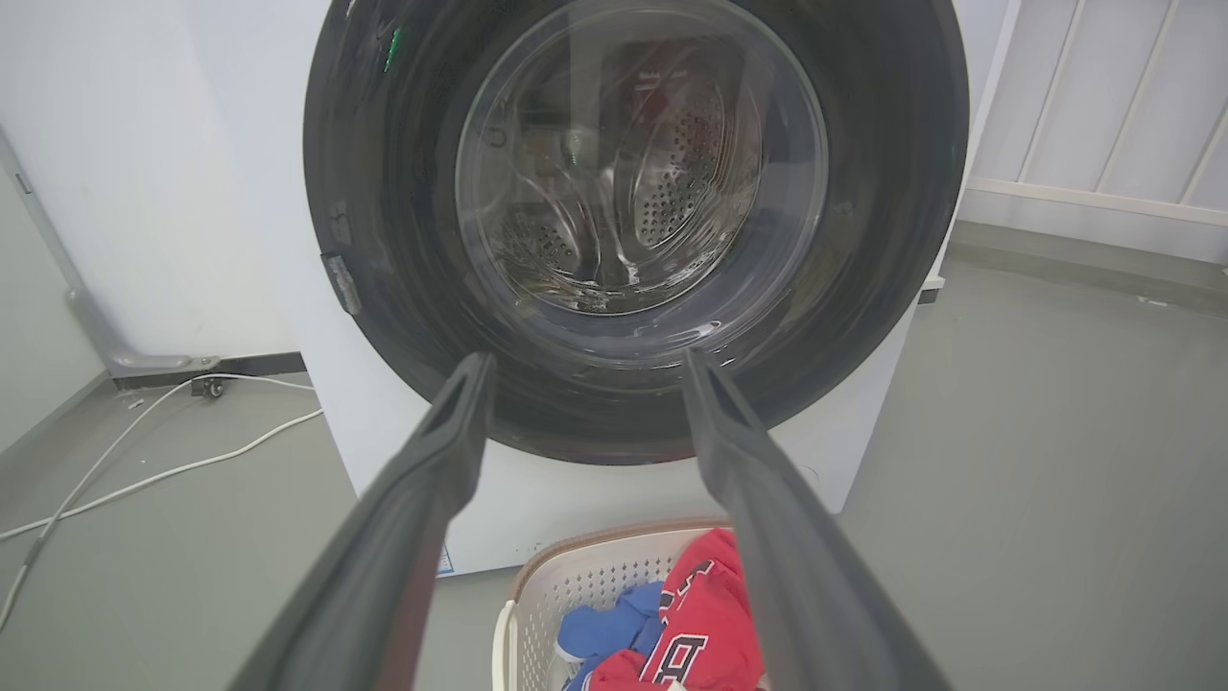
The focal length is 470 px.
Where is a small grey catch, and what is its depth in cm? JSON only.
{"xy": [342, 282], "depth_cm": 34.3}
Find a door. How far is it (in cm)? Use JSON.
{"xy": [637, 172], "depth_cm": 41.9}
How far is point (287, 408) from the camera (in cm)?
94.2
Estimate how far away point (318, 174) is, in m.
0.313
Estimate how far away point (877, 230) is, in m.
0.384
